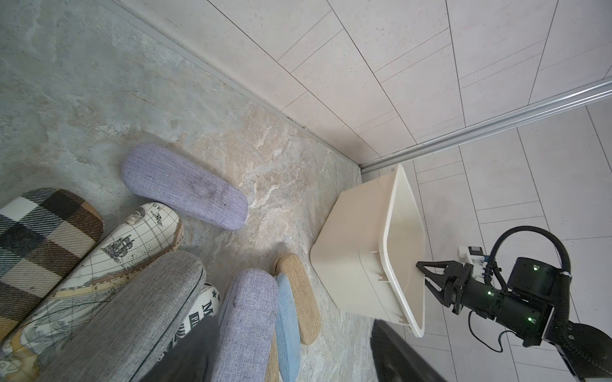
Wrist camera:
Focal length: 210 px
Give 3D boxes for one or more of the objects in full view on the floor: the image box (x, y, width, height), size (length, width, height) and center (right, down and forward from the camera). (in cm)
- gray fabric cushion: [121, 144, 127, 86]; [14.9, 5.3, 3.6]; [-14.8, 0.4, 27.1] cm

